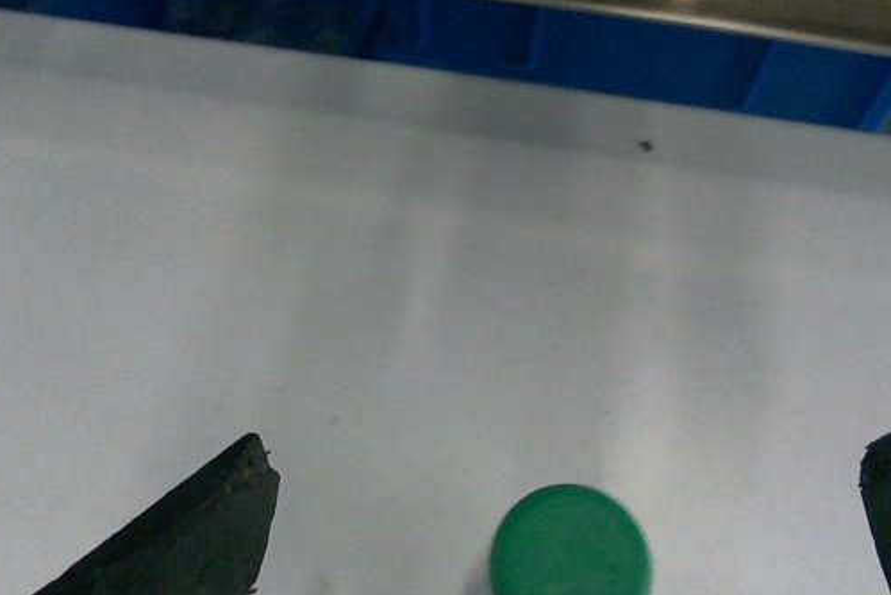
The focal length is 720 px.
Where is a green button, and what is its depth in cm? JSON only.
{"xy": [572, 570], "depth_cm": 15.8}
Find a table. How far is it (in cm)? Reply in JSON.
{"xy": [457, 249], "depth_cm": 28.3}
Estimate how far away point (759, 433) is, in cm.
25.1
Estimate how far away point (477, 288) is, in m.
0.28
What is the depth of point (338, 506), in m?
0.24
